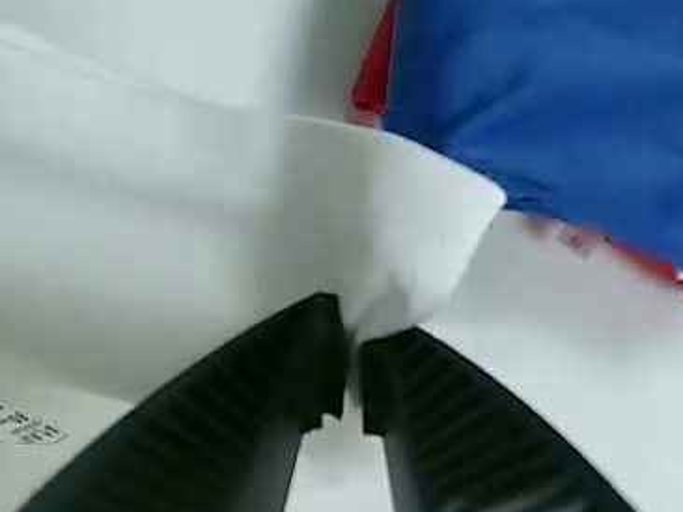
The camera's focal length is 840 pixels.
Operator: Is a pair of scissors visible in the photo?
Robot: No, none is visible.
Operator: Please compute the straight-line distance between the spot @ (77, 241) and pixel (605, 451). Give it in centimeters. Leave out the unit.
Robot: 21.4
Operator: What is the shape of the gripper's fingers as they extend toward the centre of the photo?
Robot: The fingers taper, becoming narrower toward their tips.
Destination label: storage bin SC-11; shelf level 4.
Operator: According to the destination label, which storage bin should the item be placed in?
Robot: Storage bin SC-11.
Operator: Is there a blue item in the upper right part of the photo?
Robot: Yes, a blue item is visible in the upper right.
